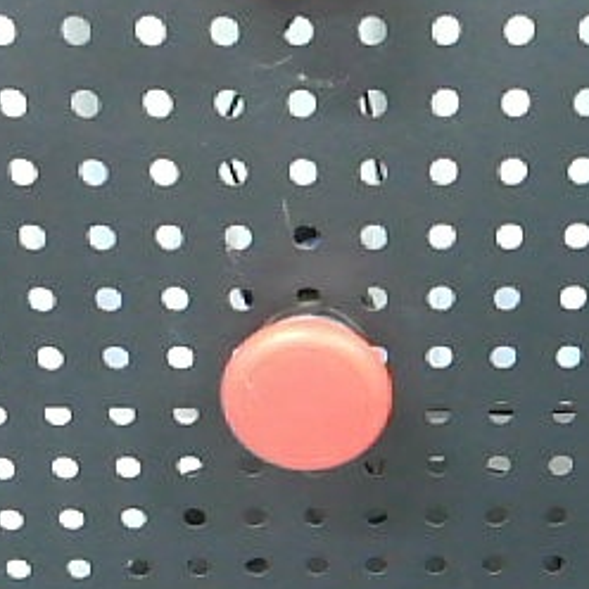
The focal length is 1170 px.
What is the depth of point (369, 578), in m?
0.32
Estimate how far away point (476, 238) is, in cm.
27.1
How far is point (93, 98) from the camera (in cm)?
25.6
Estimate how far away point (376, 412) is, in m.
0.27
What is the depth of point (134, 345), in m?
0.28
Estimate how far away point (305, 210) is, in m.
0.27
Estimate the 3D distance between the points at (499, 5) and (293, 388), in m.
0.09
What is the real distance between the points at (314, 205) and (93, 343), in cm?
6.4
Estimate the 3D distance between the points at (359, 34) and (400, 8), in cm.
1.0
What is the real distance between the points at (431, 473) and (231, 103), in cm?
10.6
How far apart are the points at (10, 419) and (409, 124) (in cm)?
12.4
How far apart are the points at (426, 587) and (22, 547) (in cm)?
10.8
